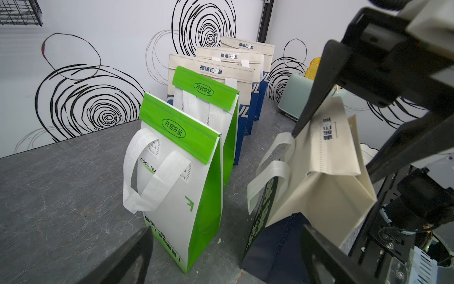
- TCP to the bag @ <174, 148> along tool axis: 10 cm
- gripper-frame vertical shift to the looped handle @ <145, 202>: 7 cm down
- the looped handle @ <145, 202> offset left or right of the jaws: 10 cm to the left
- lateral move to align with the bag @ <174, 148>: 6 cm to the left
